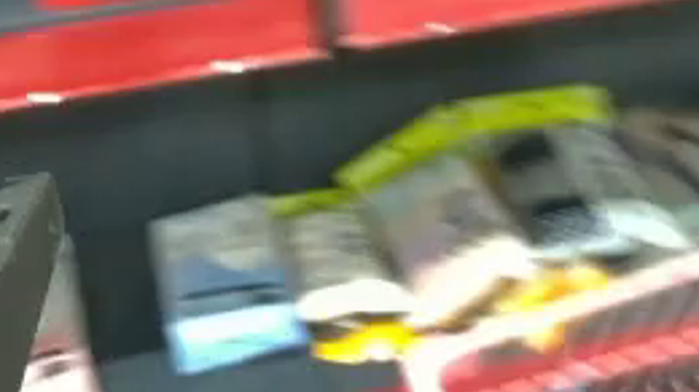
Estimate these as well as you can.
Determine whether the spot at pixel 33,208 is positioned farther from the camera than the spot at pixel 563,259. No.
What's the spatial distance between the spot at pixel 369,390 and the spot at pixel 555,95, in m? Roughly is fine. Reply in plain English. Close to 0.37 m.
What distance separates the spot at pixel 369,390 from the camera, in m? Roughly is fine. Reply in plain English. The depth is 0.80 m.
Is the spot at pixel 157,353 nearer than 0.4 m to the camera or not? No.
